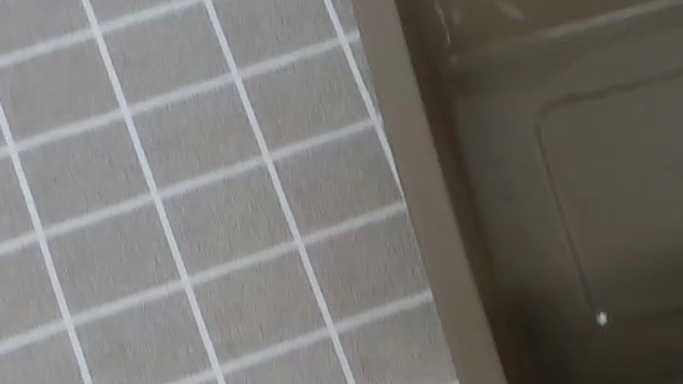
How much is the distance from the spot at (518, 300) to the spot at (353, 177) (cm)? About 8.5 centimeters, straight-line.
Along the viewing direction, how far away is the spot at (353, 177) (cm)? Looks like 46.3 centimeters.
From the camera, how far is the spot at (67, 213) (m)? 0.466 meters from the camera.
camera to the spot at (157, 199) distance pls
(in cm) I'd say 46.6 centimeters.
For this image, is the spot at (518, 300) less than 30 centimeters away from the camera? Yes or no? No.
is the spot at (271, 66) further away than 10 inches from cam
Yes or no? Yes.
